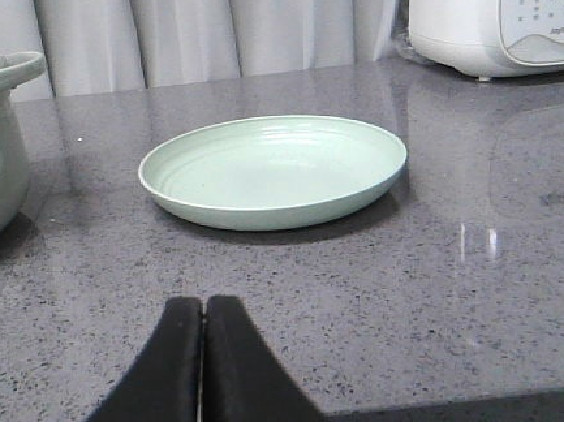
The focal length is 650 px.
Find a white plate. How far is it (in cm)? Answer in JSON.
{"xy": [263, 173], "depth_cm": 51.4}
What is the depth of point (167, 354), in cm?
9.3
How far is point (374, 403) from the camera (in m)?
0.278
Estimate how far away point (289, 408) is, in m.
0.080
